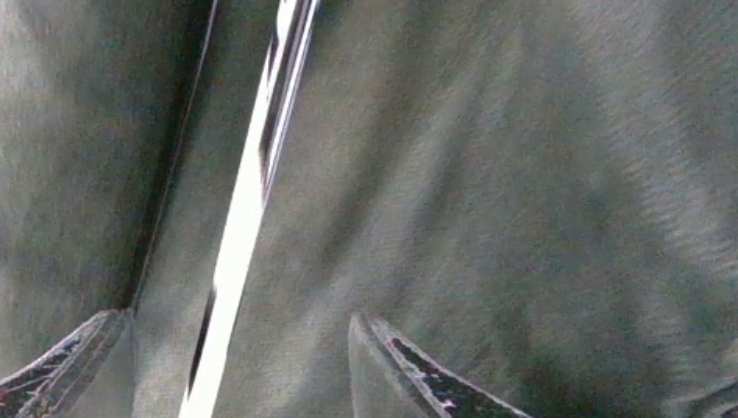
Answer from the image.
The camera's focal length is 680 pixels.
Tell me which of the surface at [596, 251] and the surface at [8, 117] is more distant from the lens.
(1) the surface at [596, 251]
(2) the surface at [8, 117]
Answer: 1
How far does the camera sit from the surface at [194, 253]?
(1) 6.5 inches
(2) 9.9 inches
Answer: 1
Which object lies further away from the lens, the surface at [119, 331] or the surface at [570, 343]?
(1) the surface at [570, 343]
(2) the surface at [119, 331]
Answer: 1
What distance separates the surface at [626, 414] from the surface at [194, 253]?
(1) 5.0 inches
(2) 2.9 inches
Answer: 1
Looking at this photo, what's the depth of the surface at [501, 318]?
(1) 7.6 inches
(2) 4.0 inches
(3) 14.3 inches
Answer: 1
